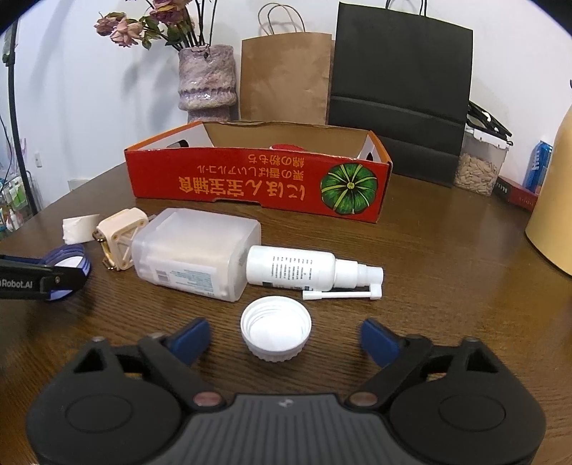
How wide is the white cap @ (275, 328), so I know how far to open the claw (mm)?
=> 40 mm
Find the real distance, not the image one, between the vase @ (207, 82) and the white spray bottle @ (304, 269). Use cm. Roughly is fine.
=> 48 cm
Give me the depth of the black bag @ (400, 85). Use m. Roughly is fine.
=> 0.36 m
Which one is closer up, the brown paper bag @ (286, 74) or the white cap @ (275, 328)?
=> the white cap
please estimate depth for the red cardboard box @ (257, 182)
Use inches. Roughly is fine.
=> 11 in
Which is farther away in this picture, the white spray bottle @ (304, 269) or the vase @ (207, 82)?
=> the vase
